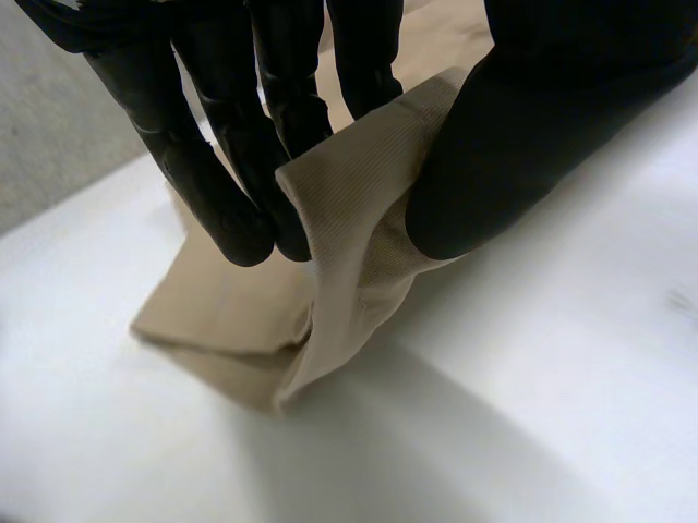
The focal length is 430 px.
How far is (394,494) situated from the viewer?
20.8cm

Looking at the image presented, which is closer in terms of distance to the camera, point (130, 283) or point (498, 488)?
point (498, 488)

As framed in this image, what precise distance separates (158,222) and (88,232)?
0.097 m

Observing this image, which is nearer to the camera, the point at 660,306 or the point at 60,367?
the point at 660,306

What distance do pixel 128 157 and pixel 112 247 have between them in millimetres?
224

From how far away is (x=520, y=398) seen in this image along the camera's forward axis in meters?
0.225

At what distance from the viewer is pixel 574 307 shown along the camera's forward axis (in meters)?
0.254

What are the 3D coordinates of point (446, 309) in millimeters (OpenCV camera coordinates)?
(62, 29, 273)

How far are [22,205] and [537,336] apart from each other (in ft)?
2.112

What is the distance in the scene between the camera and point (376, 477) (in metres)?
0.216

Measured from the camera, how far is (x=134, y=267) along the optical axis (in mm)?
426

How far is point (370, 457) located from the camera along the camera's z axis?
0.223 metres

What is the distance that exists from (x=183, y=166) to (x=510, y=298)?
0.702ft

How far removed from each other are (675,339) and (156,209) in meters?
0.501

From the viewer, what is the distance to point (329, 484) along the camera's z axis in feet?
0.722

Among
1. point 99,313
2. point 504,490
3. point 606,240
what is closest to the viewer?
point 504,490

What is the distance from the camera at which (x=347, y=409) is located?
0.804 ft

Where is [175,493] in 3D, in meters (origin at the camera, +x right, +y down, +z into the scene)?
(-0.100, 0.131, 0.244)

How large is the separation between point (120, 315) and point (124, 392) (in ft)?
0.298

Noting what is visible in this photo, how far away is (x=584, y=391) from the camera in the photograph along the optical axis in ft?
0.721

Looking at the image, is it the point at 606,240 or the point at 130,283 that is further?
the point at 130,283

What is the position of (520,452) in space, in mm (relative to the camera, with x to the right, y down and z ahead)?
(83, 92, 208)

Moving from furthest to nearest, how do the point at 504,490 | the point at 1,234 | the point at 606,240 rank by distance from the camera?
the point at 1,234
the point at 606,240
the point at 504,490
